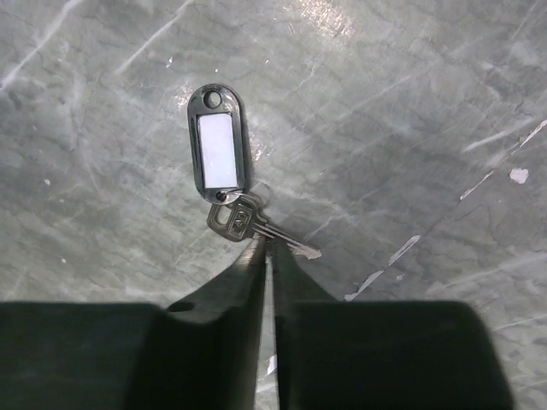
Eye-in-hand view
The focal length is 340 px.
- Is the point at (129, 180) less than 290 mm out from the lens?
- yes
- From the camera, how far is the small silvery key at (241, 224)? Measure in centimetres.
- ~15.0 cm
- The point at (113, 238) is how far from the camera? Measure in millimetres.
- ~169 mm
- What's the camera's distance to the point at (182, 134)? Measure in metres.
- ~0.144 m
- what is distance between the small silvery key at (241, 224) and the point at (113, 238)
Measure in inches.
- ~2.8 in
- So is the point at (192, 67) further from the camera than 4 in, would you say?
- yes
